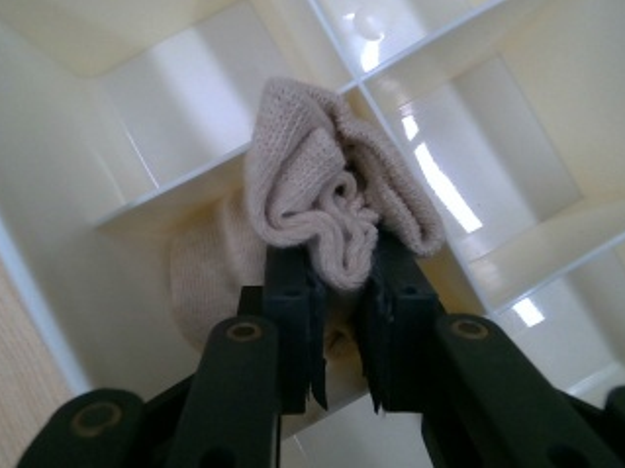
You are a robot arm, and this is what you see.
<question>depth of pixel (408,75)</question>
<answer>4.4 in</answer>
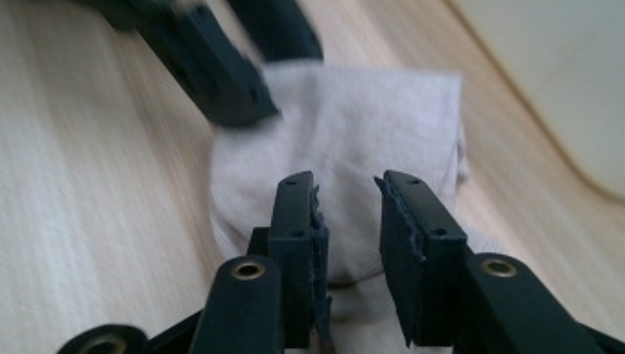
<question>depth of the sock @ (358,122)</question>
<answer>4.1 in</answer>
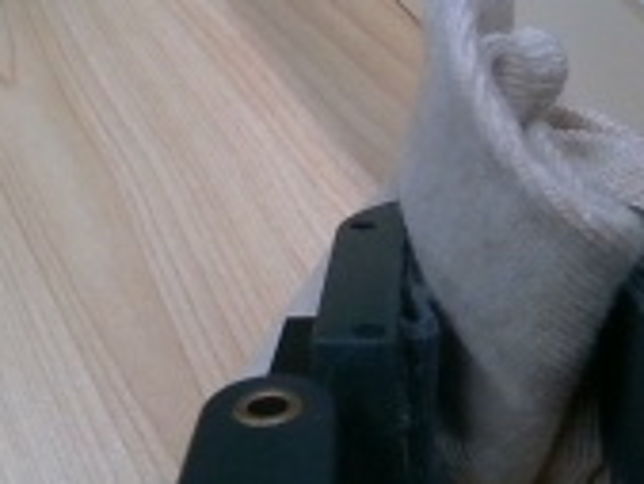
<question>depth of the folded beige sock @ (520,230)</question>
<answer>3.2 in</answer>
